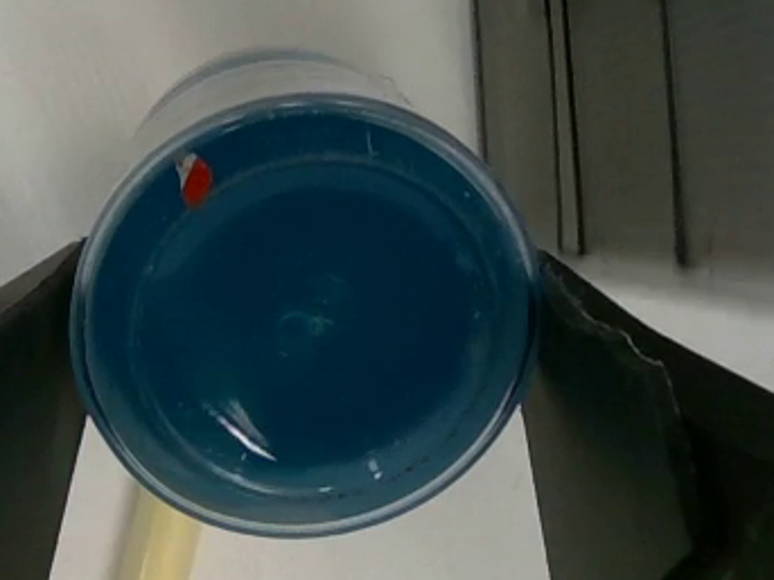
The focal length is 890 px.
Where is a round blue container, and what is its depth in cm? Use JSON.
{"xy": [305, 303], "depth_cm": 12.3}
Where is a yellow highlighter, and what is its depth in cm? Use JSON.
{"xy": [154, 567], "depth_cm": 30.0}
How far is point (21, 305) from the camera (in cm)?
11.0
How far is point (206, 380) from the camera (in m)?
0.123
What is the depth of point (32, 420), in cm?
10.6
